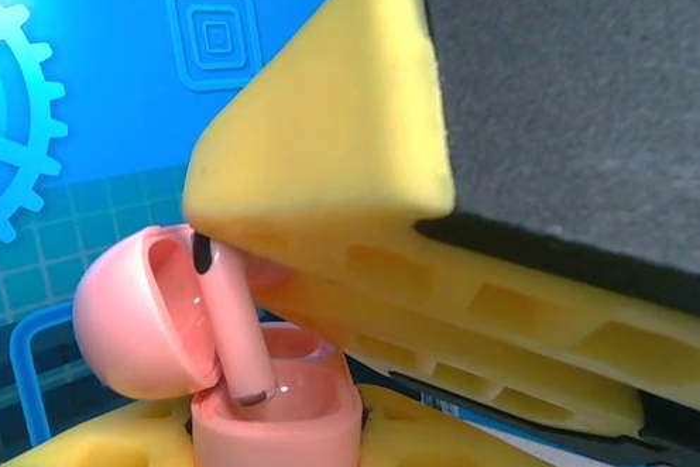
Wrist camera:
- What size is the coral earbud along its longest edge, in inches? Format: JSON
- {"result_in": 0.8}
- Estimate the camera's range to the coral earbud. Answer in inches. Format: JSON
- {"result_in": 2.6}
